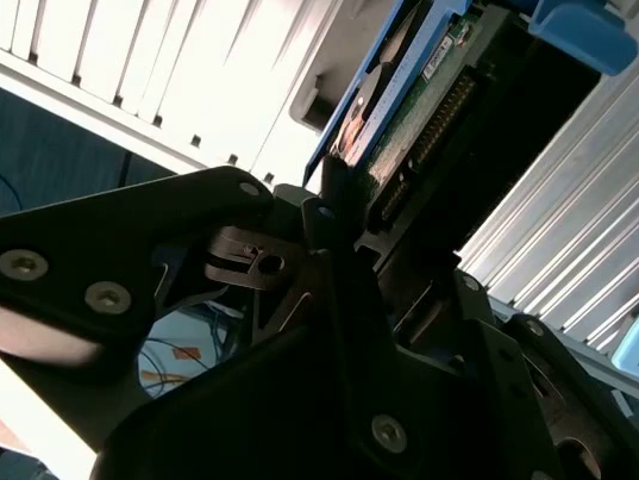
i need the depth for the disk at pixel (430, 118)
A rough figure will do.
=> roughly 12cm
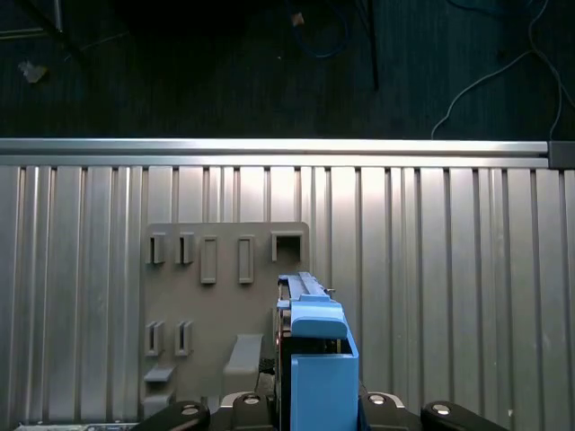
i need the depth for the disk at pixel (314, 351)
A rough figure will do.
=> roughly 11cm
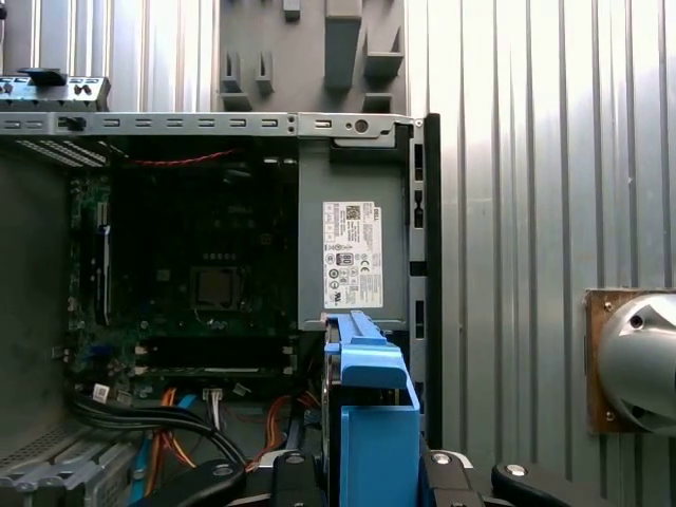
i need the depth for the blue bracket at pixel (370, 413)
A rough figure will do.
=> roughly 11cm
